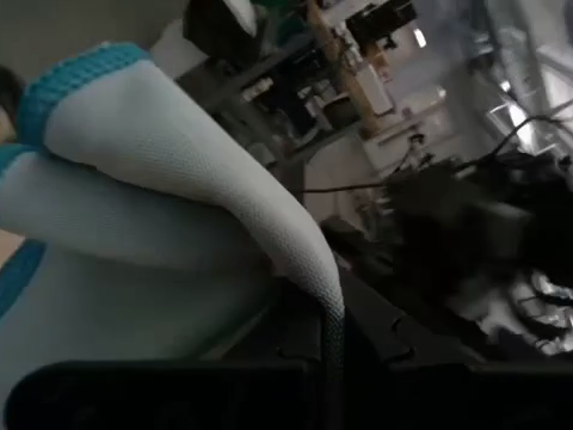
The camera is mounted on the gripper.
**Along the viewing direction, how far away is the light blue towel @ (316, 293), in mm?**
~82 millimeters

**Along the viewing direction, how far away is the point at (14, 180), in mm?**
~81 millimeters

**Along the viewing direction, how far away is the point at (421, 38), in mm?**
~4182 millimeters

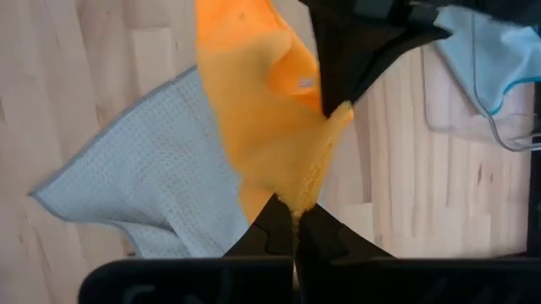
**Along the viewing direction, how far away is the point at (166, 95), in mm?**
~310 millimeters

**Along the viewing direction, how far away is the point at (347, 199), in mm?**
~365 millimeters

**Along the viewing direction, how far away is the point at (53, 217), in mm?**
~315 millimeters

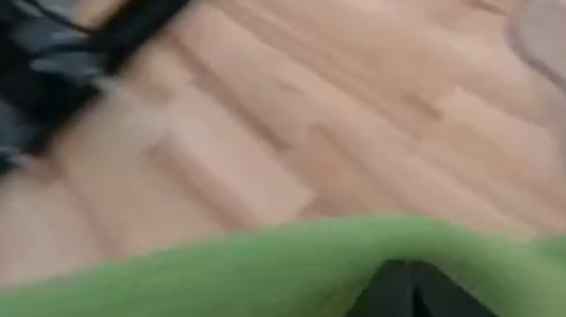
**Along the viewing direction, how far away is the point at (359, 304), in mm?**
~82 millimeters

**Along the viewing direction, how far away is the point at (546, 167), in mm?**
~307 millimeters

**Along the viewing direction, how far away is the point at (350, 188), in mm?**
~370 millimeters

